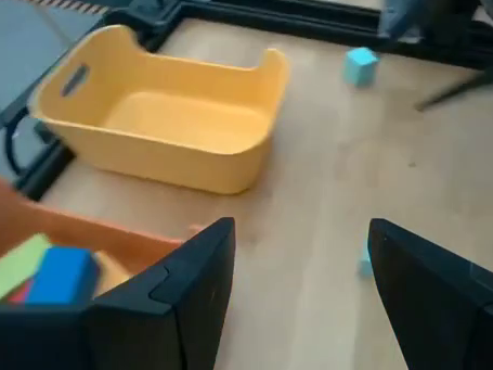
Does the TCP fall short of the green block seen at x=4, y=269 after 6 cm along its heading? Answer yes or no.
Yes.
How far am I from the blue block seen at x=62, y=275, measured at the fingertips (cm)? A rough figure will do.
19 cm.
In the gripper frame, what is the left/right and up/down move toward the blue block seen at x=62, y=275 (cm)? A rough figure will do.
Left by 14 cm; down by 8 cm.
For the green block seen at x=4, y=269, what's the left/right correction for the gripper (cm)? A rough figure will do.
Left by 20 cm.
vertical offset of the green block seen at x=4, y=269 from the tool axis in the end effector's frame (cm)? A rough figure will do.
Down by 9 cm.
